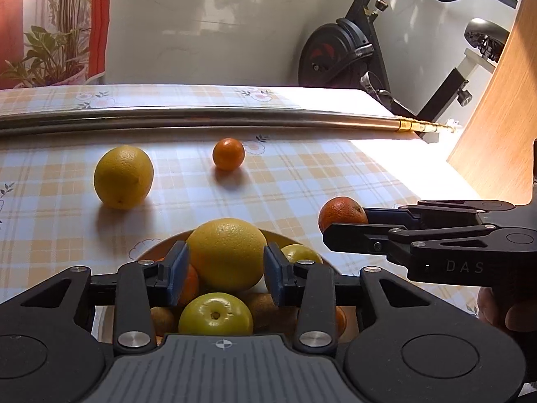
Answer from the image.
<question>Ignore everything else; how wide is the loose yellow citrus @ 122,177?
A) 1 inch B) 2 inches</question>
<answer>B)</answer>
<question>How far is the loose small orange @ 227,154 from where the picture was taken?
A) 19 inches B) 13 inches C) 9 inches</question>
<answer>B)</answer>
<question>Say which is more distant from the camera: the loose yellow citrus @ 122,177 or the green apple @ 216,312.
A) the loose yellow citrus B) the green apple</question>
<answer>A)</answer>
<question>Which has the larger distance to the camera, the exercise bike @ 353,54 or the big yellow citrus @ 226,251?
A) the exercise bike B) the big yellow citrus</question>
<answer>A)</answer>
